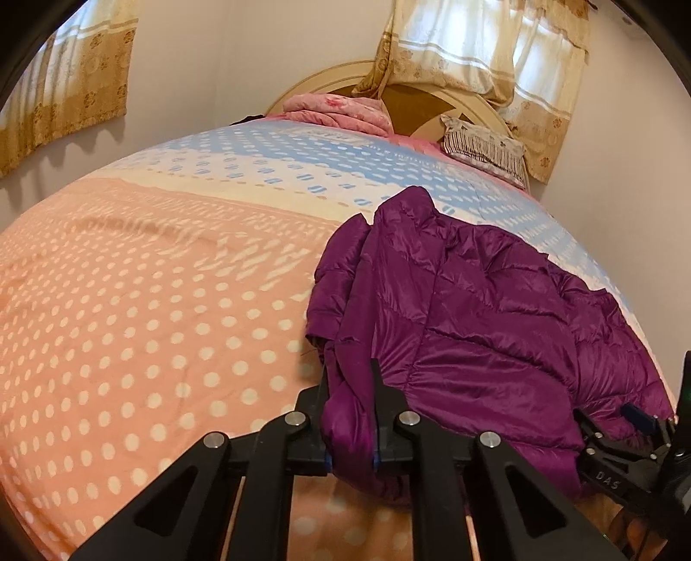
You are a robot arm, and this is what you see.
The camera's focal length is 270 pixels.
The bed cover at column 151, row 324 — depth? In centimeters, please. 15.4 cm
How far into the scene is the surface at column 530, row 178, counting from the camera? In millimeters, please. 1432 mm
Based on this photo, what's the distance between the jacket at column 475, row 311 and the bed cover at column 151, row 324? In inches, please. 9.4 in
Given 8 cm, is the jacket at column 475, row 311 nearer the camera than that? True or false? false
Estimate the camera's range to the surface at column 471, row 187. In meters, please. 0.726 m
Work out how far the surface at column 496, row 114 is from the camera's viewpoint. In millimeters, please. 1216 mm
